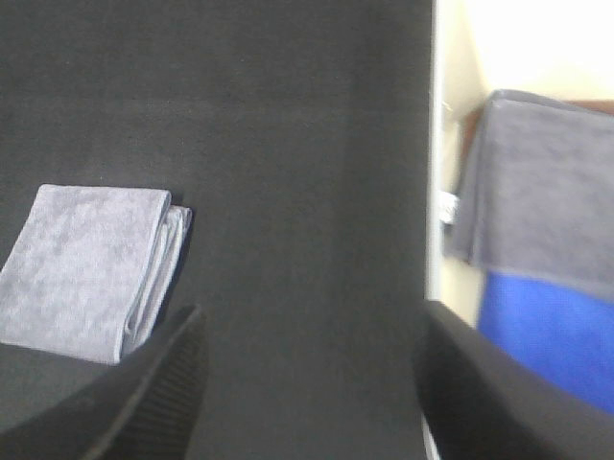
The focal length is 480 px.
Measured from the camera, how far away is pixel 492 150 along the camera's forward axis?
0.46 meters

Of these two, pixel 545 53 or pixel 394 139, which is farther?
pixel 394 139

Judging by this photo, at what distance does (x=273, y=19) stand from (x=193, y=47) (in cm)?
10.1

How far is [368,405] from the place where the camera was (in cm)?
40.1

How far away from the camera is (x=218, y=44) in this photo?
56.9cm

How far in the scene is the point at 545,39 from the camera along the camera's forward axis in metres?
0.42

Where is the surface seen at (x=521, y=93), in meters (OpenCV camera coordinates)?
(0.205, -0.115, 0.463)

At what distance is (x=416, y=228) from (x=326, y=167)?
11.0 cm

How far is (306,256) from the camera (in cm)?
45.7

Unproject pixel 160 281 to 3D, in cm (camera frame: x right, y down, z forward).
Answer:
(-14.0, 6.5, 46.0)

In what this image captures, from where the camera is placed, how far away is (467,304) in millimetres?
413

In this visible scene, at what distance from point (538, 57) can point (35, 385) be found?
21.53 inches

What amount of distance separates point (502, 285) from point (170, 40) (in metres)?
0.46

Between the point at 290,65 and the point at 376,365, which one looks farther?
the point at 290,65

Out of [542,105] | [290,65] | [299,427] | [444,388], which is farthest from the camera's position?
[290,65]

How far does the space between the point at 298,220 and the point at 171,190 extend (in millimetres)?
141

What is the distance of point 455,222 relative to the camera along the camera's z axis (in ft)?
1.44

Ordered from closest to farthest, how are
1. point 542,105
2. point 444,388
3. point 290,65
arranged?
point 444,388 < point 542,105 < point 290,65

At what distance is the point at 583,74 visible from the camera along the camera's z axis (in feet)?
1.45

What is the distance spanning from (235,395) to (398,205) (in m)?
0.23

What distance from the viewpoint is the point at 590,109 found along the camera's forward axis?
1.501 feet

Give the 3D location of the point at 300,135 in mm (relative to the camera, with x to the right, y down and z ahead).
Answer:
(-7, -83, 509)

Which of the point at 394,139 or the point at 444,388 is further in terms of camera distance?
the point at 394,139
